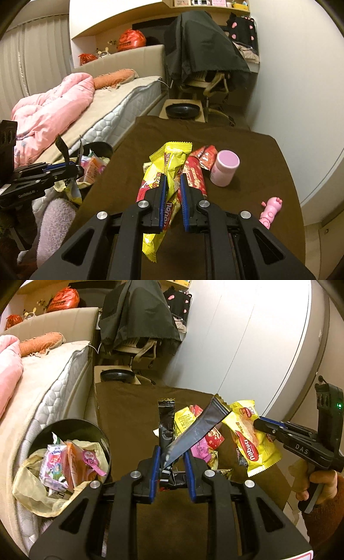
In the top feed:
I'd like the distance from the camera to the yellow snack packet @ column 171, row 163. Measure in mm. It's about 127 millimetres away.
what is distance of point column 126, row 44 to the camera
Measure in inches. I'd say 46.4 inches.
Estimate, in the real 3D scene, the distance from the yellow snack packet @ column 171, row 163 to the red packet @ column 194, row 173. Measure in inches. I'd say 5.0 inches.
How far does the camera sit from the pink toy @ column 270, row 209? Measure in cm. The depth is 19.3 centimetres.
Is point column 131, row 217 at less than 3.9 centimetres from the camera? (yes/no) no
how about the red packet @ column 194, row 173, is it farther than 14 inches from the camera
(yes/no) no
